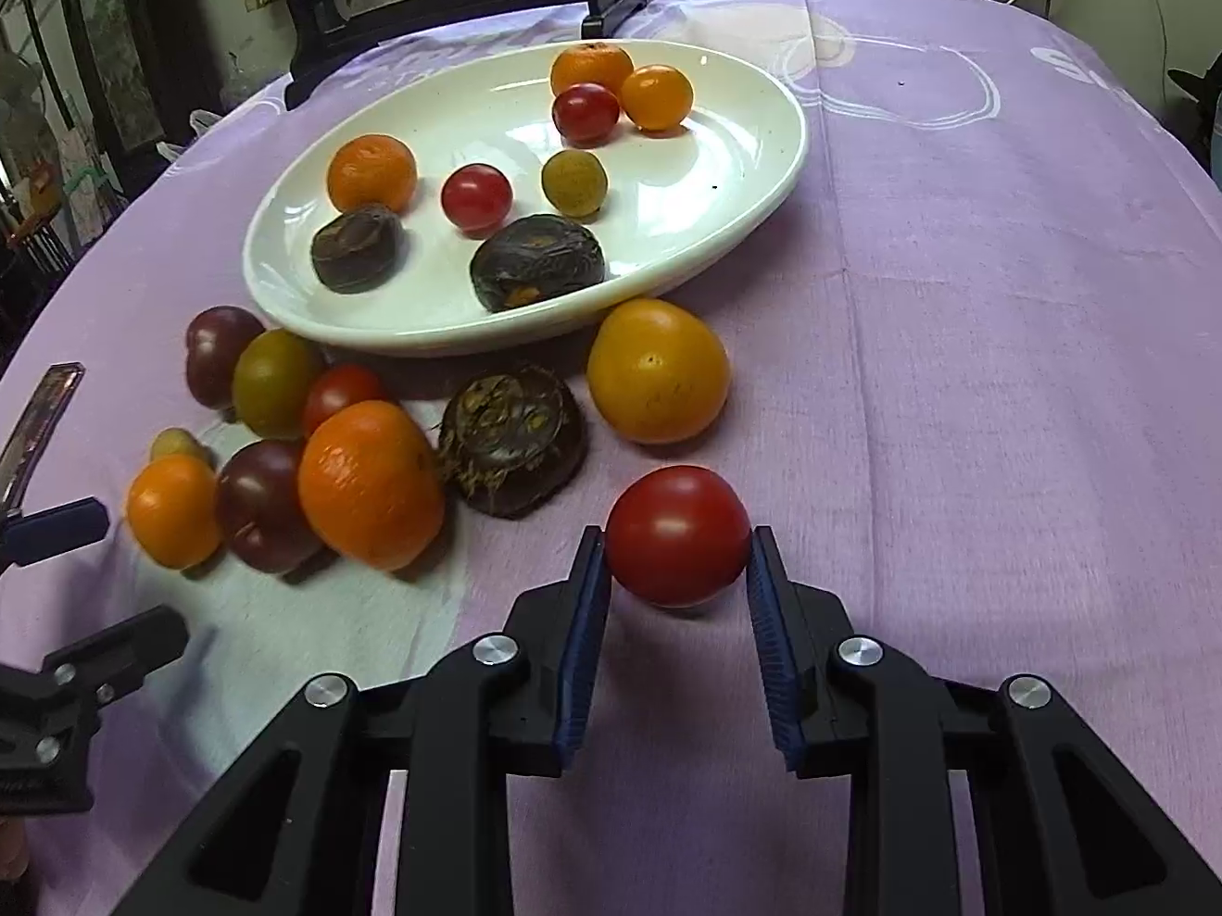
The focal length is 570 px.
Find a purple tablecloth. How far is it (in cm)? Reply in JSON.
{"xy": [1047, 371], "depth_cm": 15.8}
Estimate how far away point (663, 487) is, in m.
0.11
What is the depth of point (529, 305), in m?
0.15
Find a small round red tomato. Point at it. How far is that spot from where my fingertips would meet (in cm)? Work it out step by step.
Where the fingertips would meet: at (684, 556), depth: about 12.9 cm
Small round red tomato: at (676, 534), depth: about 10.8 cm
Forward = object depth - fingertip depth = 10.8 - 12.9 = -2.1 cm
Right of the fingertips: about -0.2 cm
Down from the fingertips: about -1.0 cm
Total distance = sqrt(forward^2 + right^2 + down^2) = sqrt((-2.1)^2 + (-0.2)^2 + (-1.0)^2) = 2.3 cm
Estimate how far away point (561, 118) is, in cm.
24.7
